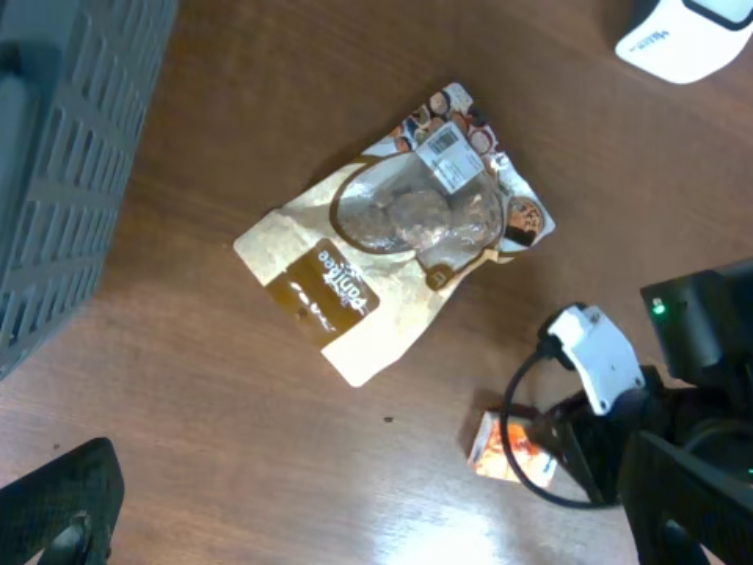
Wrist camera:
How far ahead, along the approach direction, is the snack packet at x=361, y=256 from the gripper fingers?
305mm
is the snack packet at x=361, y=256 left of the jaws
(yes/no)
yes
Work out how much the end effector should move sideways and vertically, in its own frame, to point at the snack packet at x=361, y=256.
left by 12mm, down by 88mm
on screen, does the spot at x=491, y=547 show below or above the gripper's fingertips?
below
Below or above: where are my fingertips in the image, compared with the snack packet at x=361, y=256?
below
